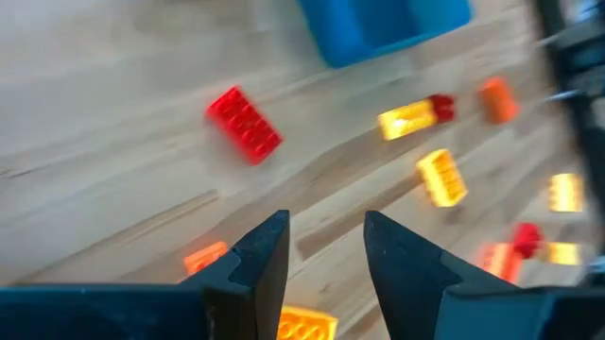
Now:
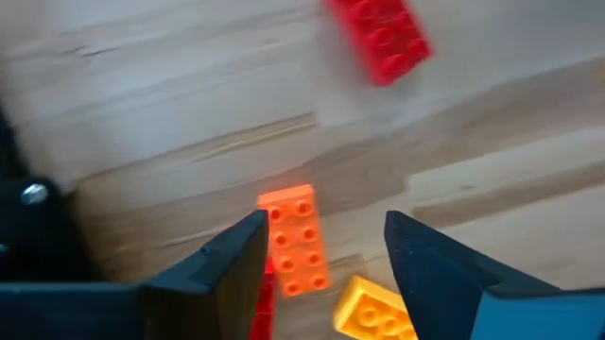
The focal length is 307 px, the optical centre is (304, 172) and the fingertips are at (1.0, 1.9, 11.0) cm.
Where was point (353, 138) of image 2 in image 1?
[244, 202]
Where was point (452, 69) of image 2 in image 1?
[296, 147]
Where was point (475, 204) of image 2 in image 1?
[333, 229]
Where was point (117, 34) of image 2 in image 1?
[46, 155]
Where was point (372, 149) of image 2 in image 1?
[260, 207]
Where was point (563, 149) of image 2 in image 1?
[373, 182]
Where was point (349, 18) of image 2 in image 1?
[228, 127]
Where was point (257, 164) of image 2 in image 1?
[178, 235]
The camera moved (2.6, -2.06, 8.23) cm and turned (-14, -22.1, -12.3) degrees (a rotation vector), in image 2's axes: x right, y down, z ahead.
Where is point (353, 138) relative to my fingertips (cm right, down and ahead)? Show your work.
In image 1: (244, 202)
Lens distortion: small
With the camera's turn undone = (244, 202) rotated by (14, 22.1, 12.3) degrees = (367, 126)
Parallax in x = 367 - 353 = 14 px
Pixels from centre = 367 - 304 = 63 px
Depth = (focal length × move right - pixels from centre × move ahead) / parallax = (307 × 2.6 - 63 × 8.23) / 14 = (798.2 - 518.49) / 14 = 279.71 / 14 = 20.0 cm
Right of the camera = (x - centre x) × depth / focal length = (353 - 304) × 20.0 / 307 = 3.2 cm
Down from the camera = (y - centre y) × depth / focal length = (138 - 172) × 20.0 / 307 = -2.2 cm
Offset = (right, down, depth) - fingertips = (3.2, -2.2, 20.0) - (1.0, 1.9, 11.0) = (2.2, -4.1, 9.0) cm
Between the fingers? no
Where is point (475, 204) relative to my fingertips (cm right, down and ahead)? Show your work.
In image 1: (333, 229)
Lens distortion: small
With the camera's turn undone = (333, 229) rotated by (14, 22.1, 12.3) degrees = (455, 174)
Parallax in y = 174 - 204 = -30 px
Pixels from centre = 174 - 172 = 2 px
Depth = (focal length × move down - pixels from centre × move ahead) / parallax = (307 × (-2.06) - 2 × 8.23) / (-30) = (-632.42 - 16.46) / (-30) = -648.88 / (-30) = 21.6 cm
Right of the camera ≈ 12.2 cm
Down from the camera ≈ 2.2 cm
Offset = (right, down, depth) - fingertips = (12.2, 2.2, 21.6) - (1.0, 1.9, 11.0) = (11.2, 0.3, 10.6) cm
Between the fingers? no
